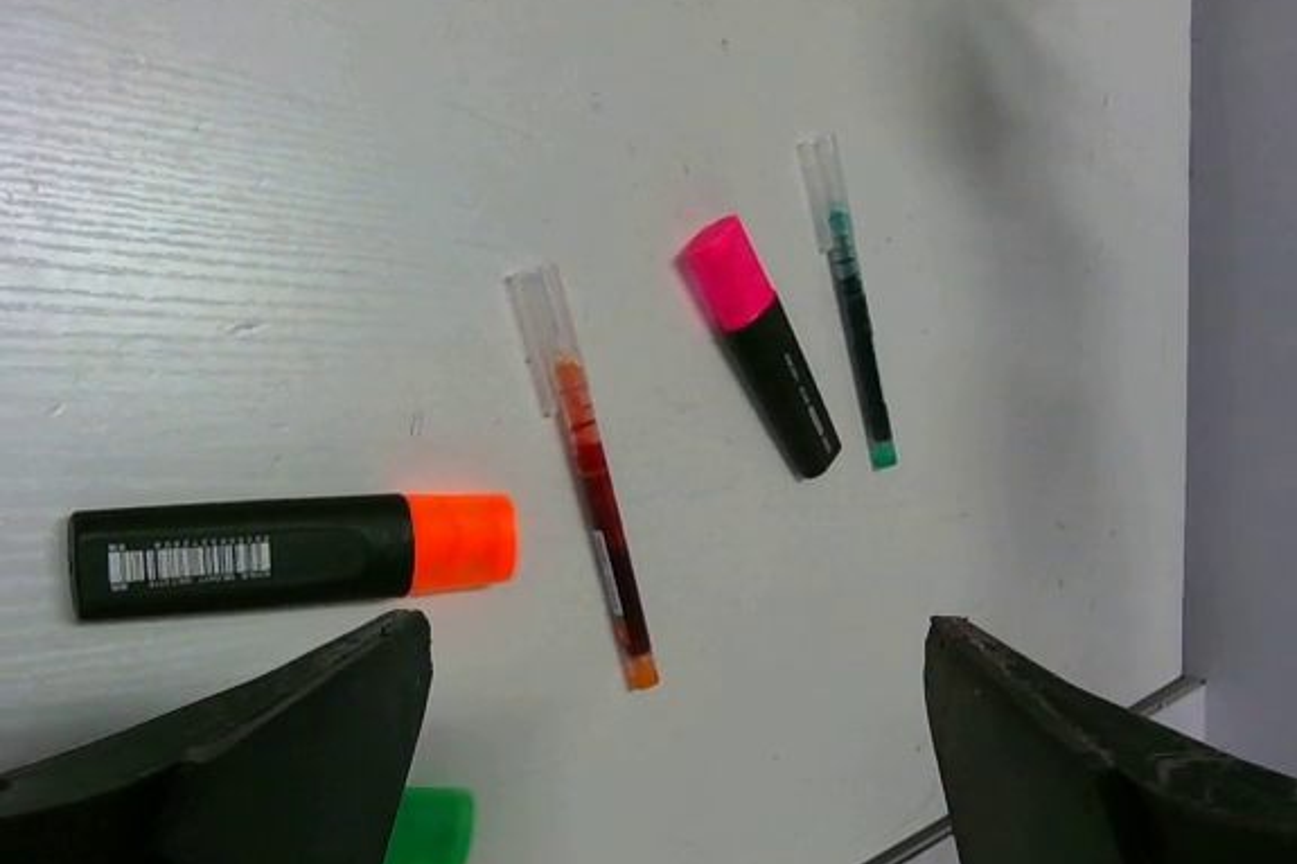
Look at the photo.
Q: Which of the orange cap or the pink highlighter is the shorter distance from the camera?
A: the orange cap
Q: The length of the pink highlighter is what? No need to be exact. Write numbers in words.
A: eleven centimetres
Q: Find the true width of the pink highlighter. No need to be exact. Write numbers in words.
A: two centimetres
